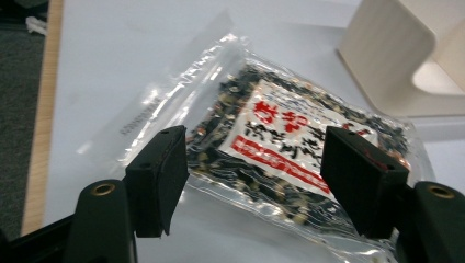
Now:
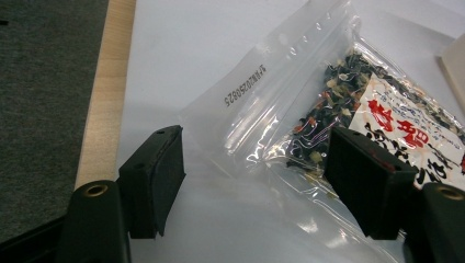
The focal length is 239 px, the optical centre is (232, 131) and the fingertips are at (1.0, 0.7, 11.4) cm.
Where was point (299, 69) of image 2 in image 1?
[193, 92]
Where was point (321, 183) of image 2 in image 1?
[206, 175]
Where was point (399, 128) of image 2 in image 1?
[283, 119]
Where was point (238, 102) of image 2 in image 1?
[135, 130]
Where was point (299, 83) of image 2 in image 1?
[194, 104]
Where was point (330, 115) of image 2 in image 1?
[217, 122]
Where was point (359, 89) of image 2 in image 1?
[245, 96]
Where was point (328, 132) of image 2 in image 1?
[214, 136]
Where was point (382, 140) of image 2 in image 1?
[259, 132]
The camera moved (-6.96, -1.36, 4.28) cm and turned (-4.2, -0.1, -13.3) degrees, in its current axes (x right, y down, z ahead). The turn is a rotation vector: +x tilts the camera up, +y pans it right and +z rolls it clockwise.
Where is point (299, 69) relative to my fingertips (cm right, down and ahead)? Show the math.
Same point in image 1: (193, 92)
Lens distortion: small
Corrected for the turn = (193, 92) rotated by (4.2, 0.1, 13.3) degrees = (205, 66)
Shift in x = 205 − 299 = -94 px
Pixels from centre = 205 − 232 = -27 px
Depth = (focal length × move right − pixels from centre × move ahead) ÷ shift = (239 × (-6.96) − (-27) × 4.28) ÷ (-94) = (-1663.44 − (-115.56)) ÷ (-94) = -1547.88 ÷ (-94) = 16.5 cm
Right of the camera = (x − centre x) × depth ÷ focal length = (299 − 232) × 16.5 ÷ 239 = 4.6 cm
Down from the camera = (y − centre y) × depth ÷ focal length = (69 − 131) × 16.5 ÷ 239 = -4.3 cm
Offset = (right, down, depth) − fingertips = (4.6, -4.3, 16.5) − (1.0, 0.7, 11.4) = (3.6, -5.0, 5.1) cm
Between the fingers? no
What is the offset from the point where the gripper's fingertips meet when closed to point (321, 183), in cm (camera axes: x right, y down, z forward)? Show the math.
Same point in image 1: (206, 175)
Lens distortion: small
Corrected for the turn = (206, 175) rotated by (4.2, 0.1, 13.3) degrees = (199, 150)
Shift in x = 199 − 321 = -122 px
Pixels from centre = 199 − 232 = -33 px
Depth = (focal length × move right − pixels from centre × move ahead) ÷ shift = (239 × (-6.96) − (-33) × 4.28) ÷ (-122) = (-1663.44 − (-141.24)) ÷ (-122) = -1522.2 ÷ (-122) = 12.5 cm
Right of the camera = (x − centre x) × depth ÷ focal length = (321 − 232) × 12.5 ÷ 239 = 4.7 cm
Down from the camera = (y − centre y) × depth ÷ focal length = (183 − 131) × 12.5 ÷ 239 = 2.7 cm
Offset = (right, down, depth) − fingertips = (4.7, 2.7, 12.5) − (1.0, 0.7, 11.4) = (3.7, 2.0, 1.1) cm
Between the fingers? no
